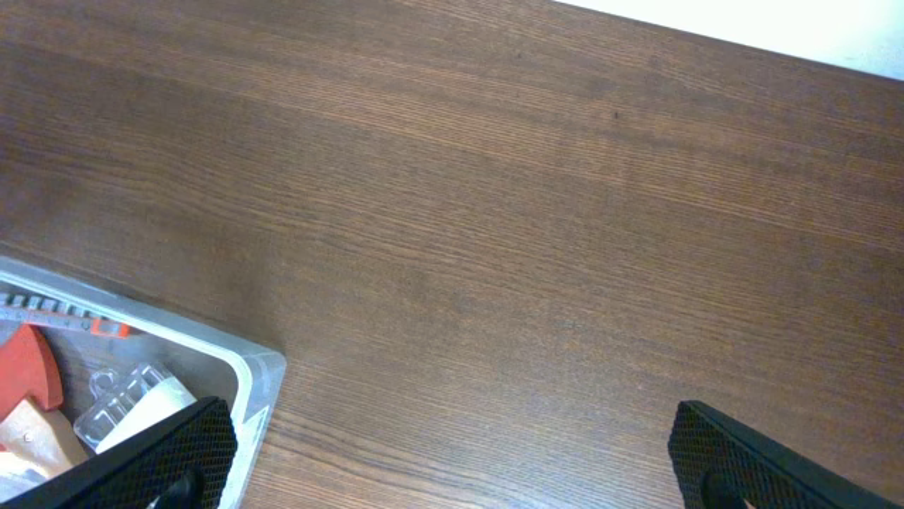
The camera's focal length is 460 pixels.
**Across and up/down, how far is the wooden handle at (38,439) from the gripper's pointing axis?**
left: 11.9 inches; down: 7.6 inches

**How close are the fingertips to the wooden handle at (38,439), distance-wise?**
15.6 inches

